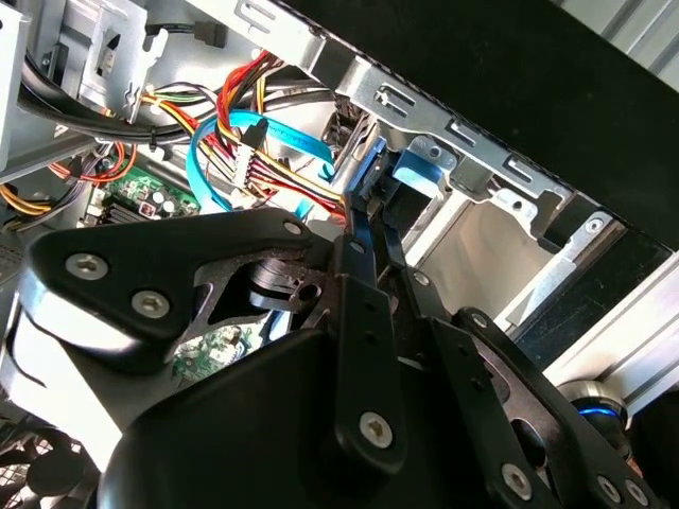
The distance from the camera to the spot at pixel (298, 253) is 11.1 cm.
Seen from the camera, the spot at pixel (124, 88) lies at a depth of 23.6 cm.
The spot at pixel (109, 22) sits 22.0 cm from the camera.
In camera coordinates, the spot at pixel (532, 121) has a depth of 12.0 cm.
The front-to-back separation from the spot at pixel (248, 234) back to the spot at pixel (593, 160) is 2.2 cm.
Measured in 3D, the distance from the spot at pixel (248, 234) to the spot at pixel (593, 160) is 10.2 cm.
